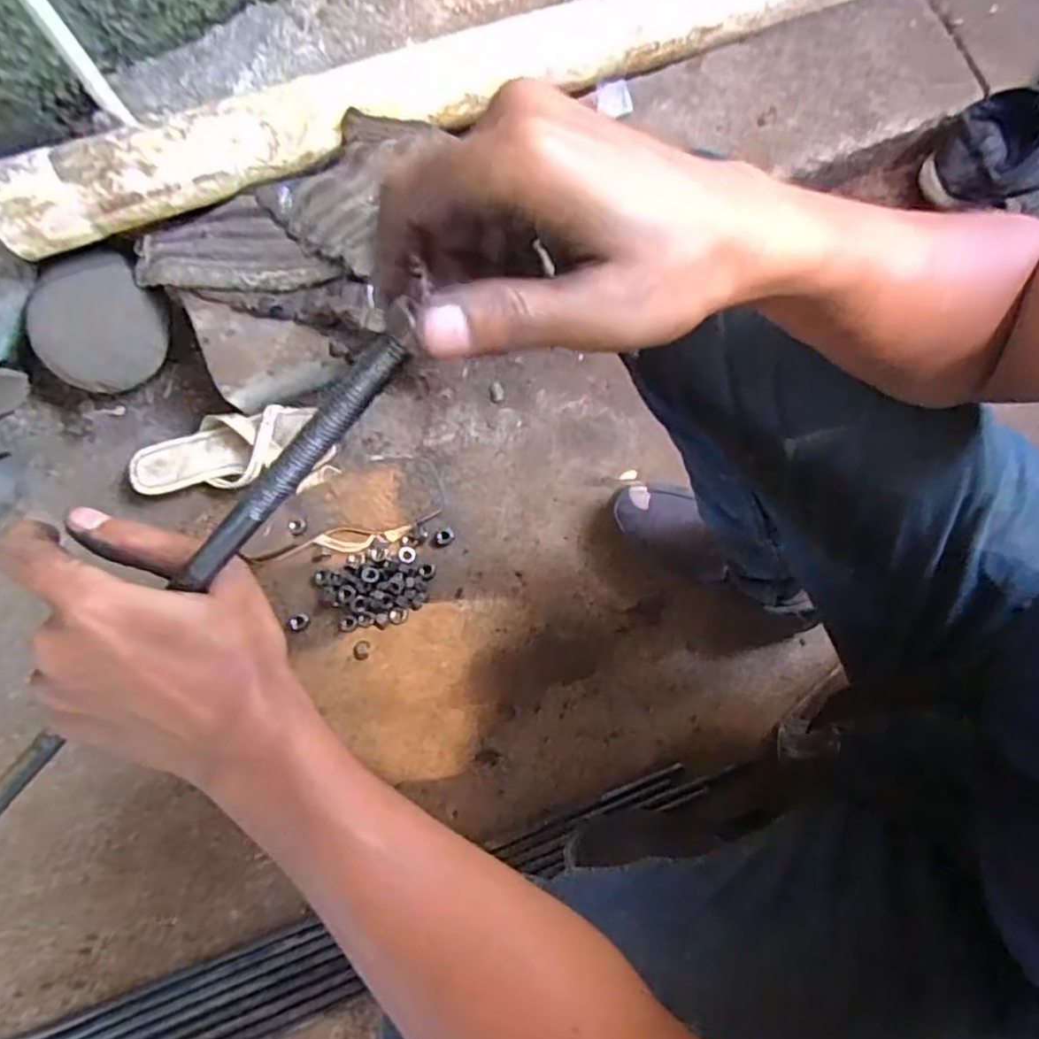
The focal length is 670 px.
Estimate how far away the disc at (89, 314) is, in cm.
81.4
